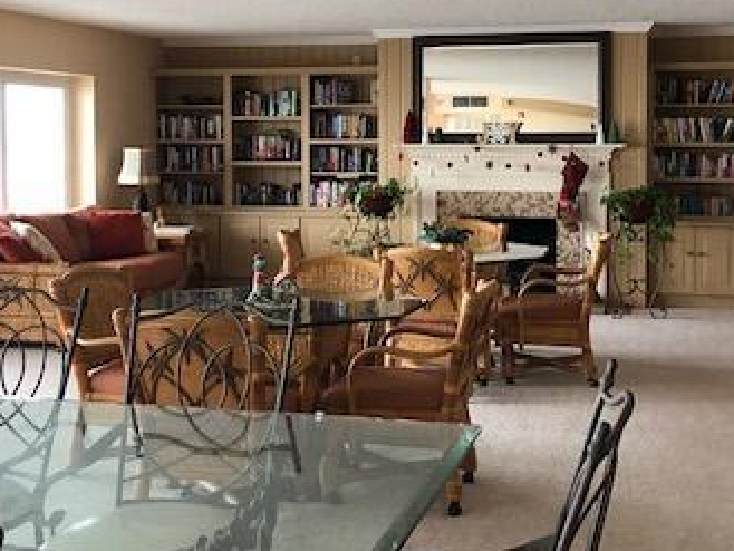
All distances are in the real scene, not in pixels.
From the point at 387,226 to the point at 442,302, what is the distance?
4.37 metres

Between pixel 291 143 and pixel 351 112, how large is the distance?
66 centimetres

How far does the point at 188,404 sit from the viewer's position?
3414 millimetres

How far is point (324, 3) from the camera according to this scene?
766 cm

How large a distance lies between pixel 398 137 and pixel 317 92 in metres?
1.04

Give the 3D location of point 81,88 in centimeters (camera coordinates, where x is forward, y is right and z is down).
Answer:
(943, -249, -163)

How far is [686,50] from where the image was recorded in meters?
9.47

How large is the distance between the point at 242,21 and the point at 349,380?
209 inches

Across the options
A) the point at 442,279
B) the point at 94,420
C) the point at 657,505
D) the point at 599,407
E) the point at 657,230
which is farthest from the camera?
the point at 657,230

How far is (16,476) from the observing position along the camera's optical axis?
2.45 meters

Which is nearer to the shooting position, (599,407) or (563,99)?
(599,407)

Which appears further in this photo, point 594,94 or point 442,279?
point 594,94

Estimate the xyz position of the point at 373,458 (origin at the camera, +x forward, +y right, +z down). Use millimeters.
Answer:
(2546, 16, 415)

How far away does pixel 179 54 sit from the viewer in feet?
34.9

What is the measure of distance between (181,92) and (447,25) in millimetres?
3022

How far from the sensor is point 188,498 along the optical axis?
231 centimetres

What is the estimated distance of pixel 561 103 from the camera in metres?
9.34

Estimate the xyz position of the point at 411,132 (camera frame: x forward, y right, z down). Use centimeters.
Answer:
(952, 39, -126)

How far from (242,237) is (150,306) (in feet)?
19.4

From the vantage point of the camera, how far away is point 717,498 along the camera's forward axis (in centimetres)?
439

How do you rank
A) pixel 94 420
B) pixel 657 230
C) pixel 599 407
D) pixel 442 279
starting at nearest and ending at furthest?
pixel 599 407, pixel 94 420, pixel 442 279, pixel 657 230

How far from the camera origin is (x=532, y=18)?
863 centimetres

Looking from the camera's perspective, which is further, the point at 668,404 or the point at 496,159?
the point at 496,159
